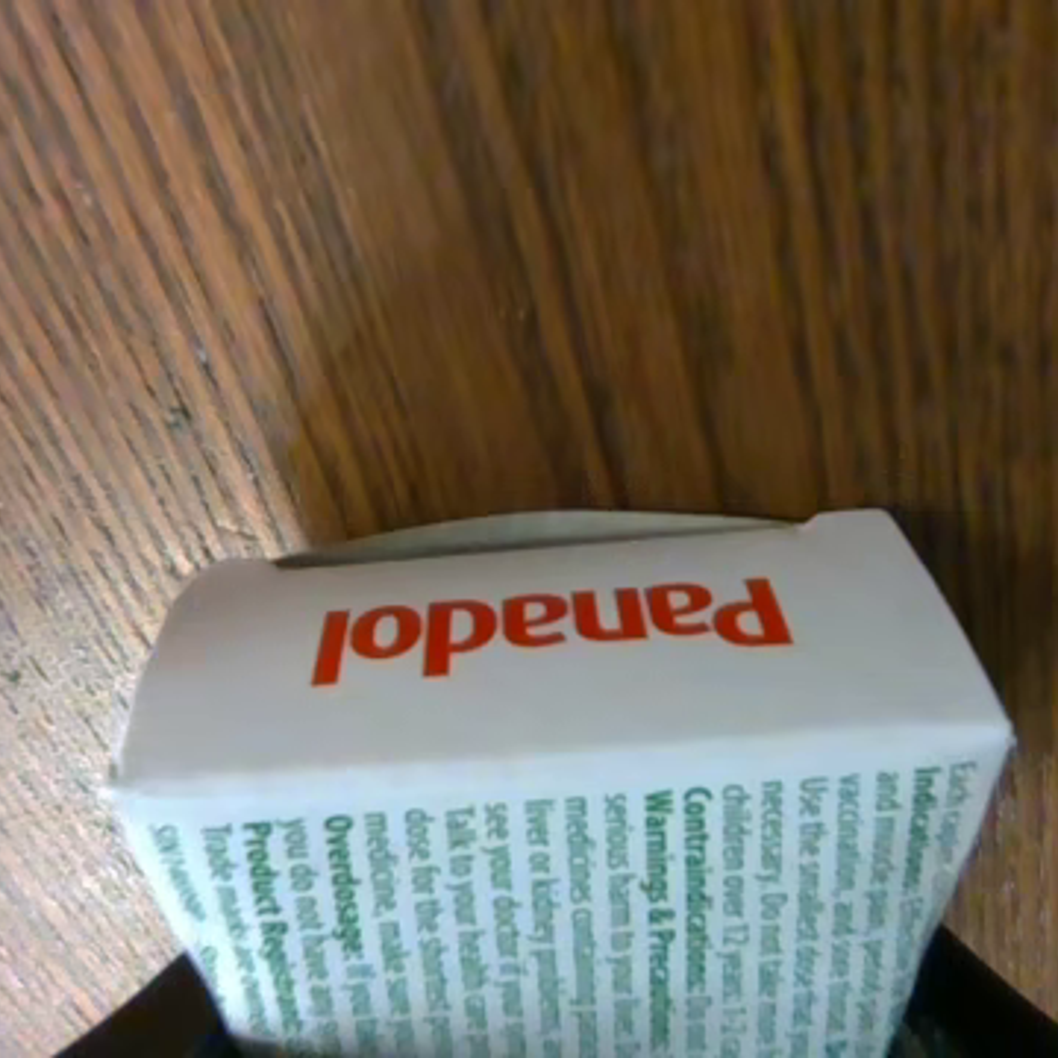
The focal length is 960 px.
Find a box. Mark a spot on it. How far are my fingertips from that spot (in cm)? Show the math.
Where the fingertips would meet: at (575, 869), depth: about 9.5 cm
Box: at (553, 789), depth: about 5.0 cm
Ahead = object depth - fingertip depth = 5.0 - 9.5 = -4.5 cm
Right of the fingertips: about -0.1 cm
Down from the fingertips: about -2.0 cm
Total distance = sqrt(ahead^2 + right^2 + down^2) = sqrt((-4.5)^2 + (-0.1)^2 + (-2.0)^2) = 4.9 cm
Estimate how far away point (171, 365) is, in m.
0.070
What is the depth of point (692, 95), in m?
0.061
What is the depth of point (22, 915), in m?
0.102
